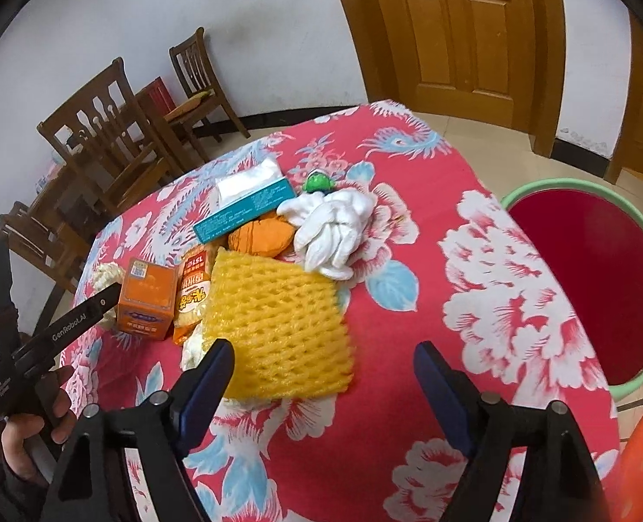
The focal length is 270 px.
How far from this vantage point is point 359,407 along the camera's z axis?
131mm

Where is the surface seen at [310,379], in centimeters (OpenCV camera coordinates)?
(-0.6, 5.8, 12.2)

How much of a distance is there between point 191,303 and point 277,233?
0.275 feet

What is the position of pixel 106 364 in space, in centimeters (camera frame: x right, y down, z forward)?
(-23.1, 10.7, 20.1)

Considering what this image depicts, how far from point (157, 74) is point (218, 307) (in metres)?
2.435

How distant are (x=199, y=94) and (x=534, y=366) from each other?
206.1 centimetres

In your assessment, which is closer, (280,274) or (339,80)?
(280,274)

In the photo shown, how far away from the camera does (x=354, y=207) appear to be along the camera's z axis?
0.183m

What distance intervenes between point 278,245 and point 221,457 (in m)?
0.157

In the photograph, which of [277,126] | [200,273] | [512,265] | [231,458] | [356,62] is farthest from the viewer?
[277,126]

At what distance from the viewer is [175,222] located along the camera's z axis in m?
0.300

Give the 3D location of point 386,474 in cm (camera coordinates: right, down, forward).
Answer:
(3.4, 11.2, 10.4)

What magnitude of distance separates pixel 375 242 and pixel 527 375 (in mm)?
139

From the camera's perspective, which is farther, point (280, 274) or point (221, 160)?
point (221, 160)

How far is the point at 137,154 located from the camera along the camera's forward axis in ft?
2.856

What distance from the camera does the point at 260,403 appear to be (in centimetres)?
14.6

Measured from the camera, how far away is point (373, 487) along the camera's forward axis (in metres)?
0.101

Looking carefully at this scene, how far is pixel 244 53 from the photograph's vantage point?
48.79 inches

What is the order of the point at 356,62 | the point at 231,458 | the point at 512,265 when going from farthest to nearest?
the point at 356,62 → the point at 512,265 → the point at 231,458

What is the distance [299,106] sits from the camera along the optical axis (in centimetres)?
148.2

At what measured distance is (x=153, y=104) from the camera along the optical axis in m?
0.964

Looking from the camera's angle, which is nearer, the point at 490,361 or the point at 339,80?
the point at 490,361

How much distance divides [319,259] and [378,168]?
0.454 feet
